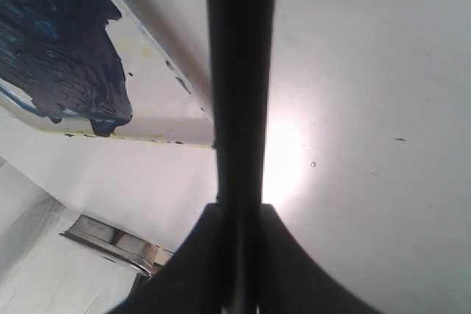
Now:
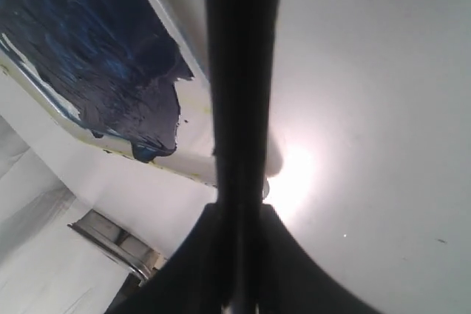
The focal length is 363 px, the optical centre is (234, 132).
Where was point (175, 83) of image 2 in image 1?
[106, 28]
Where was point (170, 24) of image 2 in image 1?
out of view
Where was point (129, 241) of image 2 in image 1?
[124, 238]
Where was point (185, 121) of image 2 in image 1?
[130, 75]
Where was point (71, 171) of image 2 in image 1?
[49, 175]
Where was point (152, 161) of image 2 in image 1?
[113, 133]
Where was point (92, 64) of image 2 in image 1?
[23, 31]
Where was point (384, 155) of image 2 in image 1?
[320, 52]
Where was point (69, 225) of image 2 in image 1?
[62, 234]
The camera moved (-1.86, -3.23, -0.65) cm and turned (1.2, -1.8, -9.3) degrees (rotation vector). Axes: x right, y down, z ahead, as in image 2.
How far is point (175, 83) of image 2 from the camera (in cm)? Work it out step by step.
In image 1: (106, 28)
Lens distortion: small
Without the rotation = (106, 28) rotated by (-1.2, 1.8, 9.3) degrees = (137, 19)
Disparity in y = 19 − 83 = -64 px
Pixels from centre = 19 − 132 = -113 px
Depth = (focal length × move down − pixels from centre × move ahead) / disparity = (363 × (-3.23) − (-113) × (-0.65)) / (-64) = (-1172.49 − 73.45) / (-64) = -1245.94 / (-64) = 19.5 cm
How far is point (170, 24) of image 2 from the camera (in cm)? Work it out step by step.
In image 1: out of view, so can't triangulate
Estimated depth ≈ 14.4 cm
